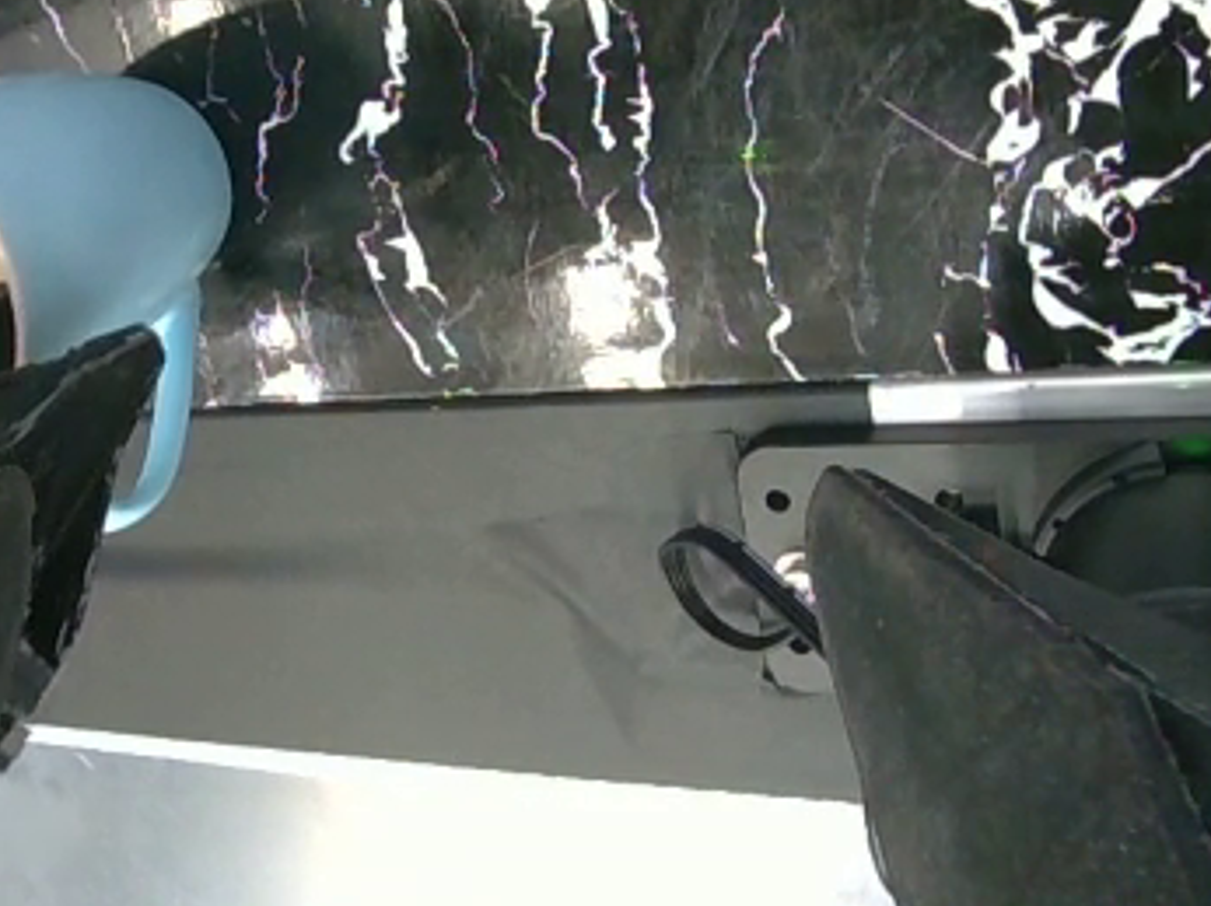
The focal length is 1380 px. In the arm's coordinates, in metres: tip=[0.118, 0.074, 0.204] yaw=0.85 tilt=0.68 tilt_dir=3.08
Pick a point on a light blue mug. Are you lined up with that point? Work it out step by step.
Light blue mug: at (61, 187)
Going straight down, the gripper lands at: (808, 142)
Error right in the picture ≈ -0.154 m
Error up in the picture ≈ -0.008 m
Picture right, in the arm's axes = (cos(yaw), sin(yaw)) = (cos(0.85), sin(0.85)) = (0.660, 0.751)
Picture up, in the arm's axes = (-sin(yaw), cos(yaw)) = (-0.751, 0.660)
Move = error right · picture right + error up · picture up = -0.154 · (0.660, 0.751) + (-0.008) · (-0.751, 0.660) = (-0.096, -0.121) m
Goal = tip + move = (0.118, 0.074) + (-0.096, -0.121) = (0.022, -0.047) m
Distance to move = √((-0.096)² + (-0.121)²) = 0.154 m
Lined up (within 0.02 m)? 0.154 ≥ 0.02, so no
